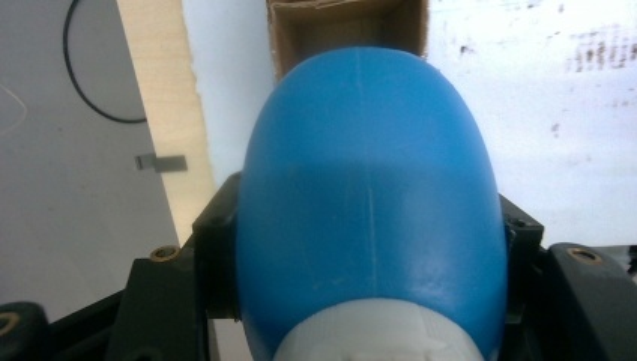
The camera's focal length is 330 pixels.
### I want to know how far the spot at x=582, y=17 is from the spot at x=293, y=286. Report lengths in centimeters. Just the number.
43.6

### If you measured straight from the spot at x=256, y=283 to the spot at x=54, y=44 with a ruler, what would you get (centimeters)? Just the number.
131.9

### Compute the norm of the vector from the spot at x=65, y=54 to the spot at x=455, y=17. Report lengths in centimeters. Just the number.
117.7

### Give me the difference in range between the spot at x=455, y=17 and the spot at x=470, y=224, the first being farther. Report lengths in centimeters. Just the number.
27.7

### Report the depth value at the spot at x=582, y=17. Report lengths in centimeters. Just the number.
33.8

